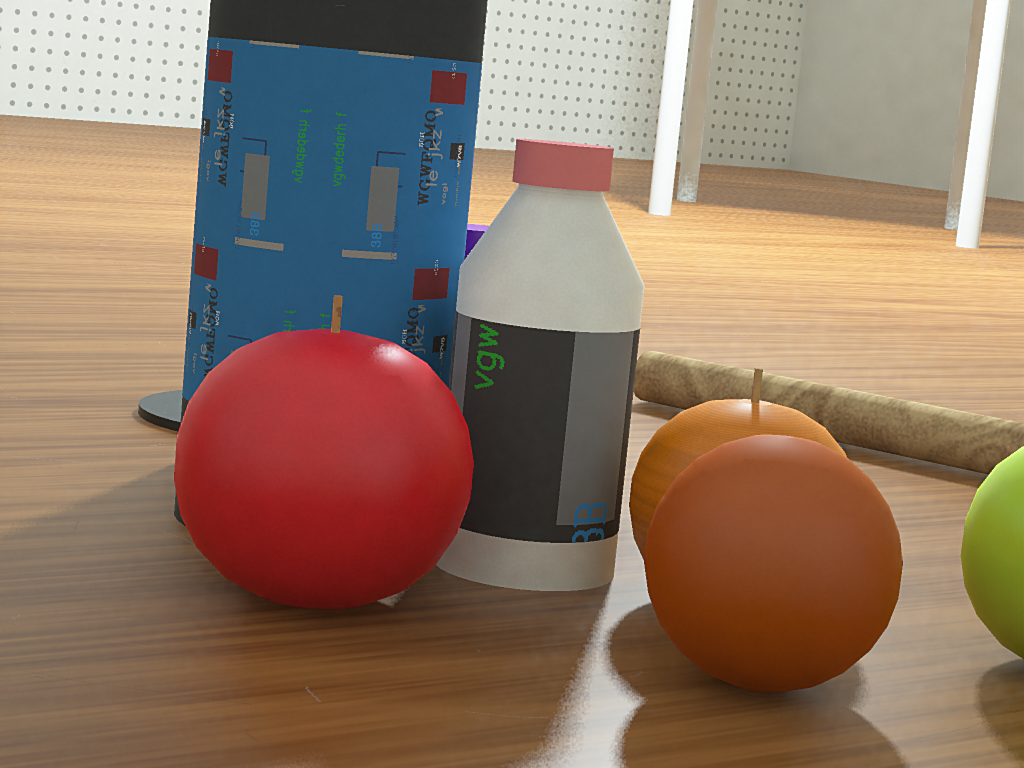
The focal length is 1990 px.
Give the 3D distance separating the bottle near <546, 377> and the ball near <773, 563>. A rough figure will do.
13 centimetres
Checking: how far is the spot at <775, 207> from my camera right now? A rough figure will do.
293 centimetres, roughly.
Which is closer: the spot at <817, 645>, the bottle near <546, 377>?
The spot at <817, 645> is nearer the lens.
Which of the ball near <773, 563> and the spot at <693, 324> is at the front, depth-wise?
The nearer one is the ball near <773, 563>.
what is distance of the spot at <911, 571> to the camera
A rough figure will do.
The spot at <911, 571> sits about 67 centimetres away.
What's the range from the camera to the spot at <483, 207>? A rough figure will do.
Around 231 centimetres.
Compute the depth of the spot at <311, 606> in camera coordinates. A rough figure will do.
Approximately 55 centimetres.
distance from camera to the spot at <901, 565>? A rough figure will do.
It's about 51 centimetres away.
